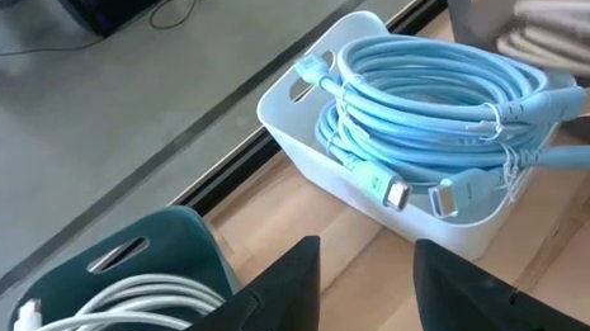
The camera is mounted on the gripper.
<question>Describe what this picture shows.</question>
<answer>A gripper hovers over a wooden surface holding a dark green bin with a white cable and a white bin with coiled light blue cables.</answer>
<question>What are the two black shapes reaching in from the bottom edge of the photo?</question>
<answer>They are the fingers of the gripper.</answer>
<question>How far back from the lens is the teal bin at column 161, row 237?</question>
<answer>It's 0.311 metres away.</answer>
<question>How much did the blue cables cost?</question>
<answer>Can't tell from the photo.</answer>
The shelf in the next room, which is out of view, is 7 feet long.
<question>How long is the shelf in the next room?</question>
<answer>The shelf in the next room is 7 feet long.</answer>
